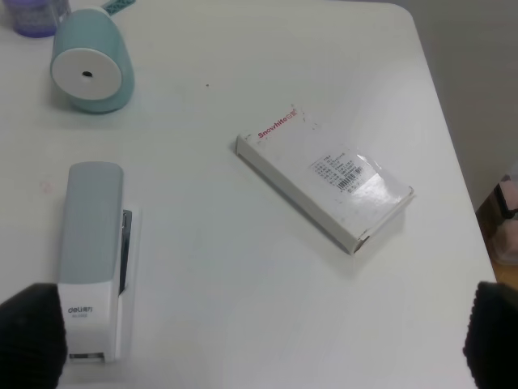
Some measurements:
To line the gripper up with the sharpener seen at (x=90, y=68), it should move 14.2 centimetres left and 0.8 centimetres up.
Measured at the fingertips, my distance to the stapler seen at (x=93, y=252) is 25.2 centimetres.
